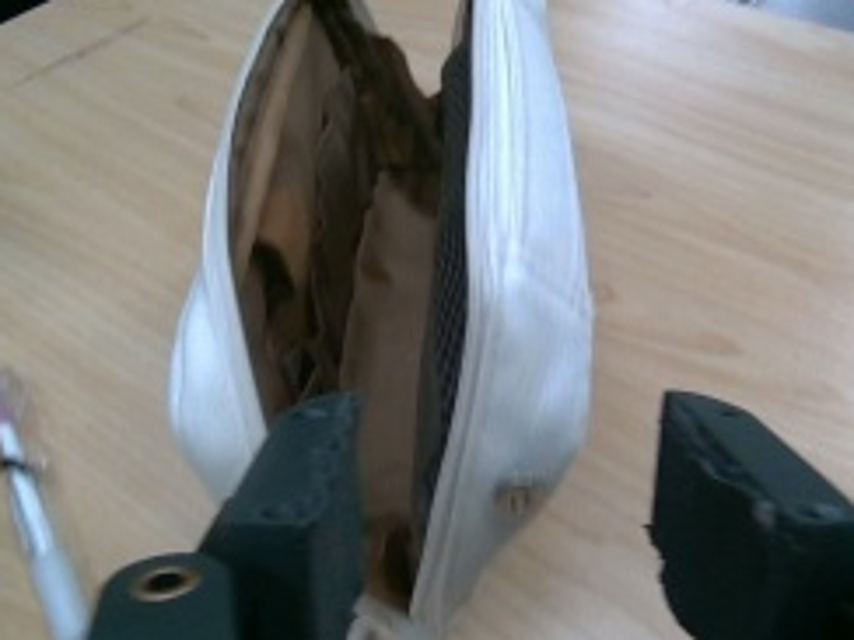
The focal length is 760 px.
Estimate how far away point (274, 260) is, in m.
0.184
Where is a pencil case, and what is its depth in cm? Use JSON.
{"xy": [390, 288], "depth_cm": 29.4}
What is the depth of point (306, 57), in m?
0.235
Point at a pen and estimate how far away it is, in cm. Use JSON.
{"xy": [54, 575], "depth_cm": 22.5}
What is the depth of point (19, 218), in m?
0.340
